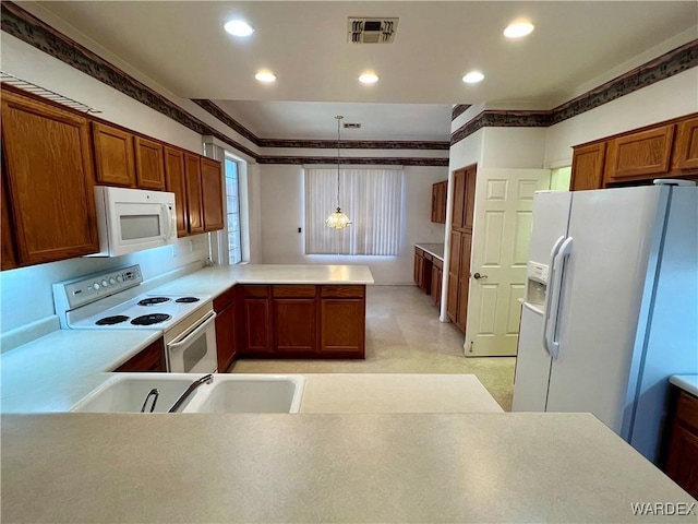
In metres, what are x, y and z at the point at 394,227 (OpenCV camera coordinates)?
(0.90, -0.69, 6.52)

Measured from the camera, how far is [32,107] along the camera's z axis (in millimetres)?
1396

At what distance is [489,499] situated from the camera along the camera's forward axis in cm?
58

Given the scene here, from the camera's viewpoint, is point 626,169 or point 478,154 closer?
point 626,169

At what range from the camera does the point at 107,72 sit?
2.24 meters

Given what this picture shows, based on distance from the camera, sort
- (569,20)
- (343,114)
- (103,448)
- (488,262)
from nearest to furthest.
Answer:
(103,448), (569,20), (488,262), (343,114)

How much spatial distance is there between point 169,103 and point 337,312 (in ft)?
8.23

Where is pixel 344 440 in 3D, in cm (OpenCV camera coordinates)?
(-1, 39, 71)

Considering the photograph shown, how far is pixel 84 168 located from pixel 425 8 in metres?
1.96

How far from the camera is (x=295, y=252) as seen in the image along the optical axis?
6562 mm

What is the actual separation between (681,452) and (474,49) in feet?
8.09

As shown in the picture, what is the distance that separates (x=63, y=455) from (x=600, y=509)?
3.30 feet

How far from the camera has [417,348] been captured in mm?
3787

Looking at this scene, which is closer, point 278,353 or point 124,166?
point 124,166

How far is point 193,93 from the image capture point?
3029 mm

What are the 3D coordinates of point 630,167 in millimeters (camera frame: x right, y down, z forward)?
(1749, -585, 2023)

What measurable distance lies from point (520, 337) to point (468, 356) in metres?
1.26

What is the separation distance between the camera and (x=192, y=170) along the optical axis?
3.00 meters

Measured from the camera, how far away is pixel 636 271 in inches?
58.8

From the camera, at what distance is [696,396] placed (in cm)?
147

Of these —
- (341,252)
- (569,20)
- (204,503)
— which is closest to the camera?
(204,503)

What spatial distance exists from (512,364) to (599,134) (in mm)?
2273

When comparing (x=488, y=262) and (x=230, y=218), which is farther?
(x=230, y=218)
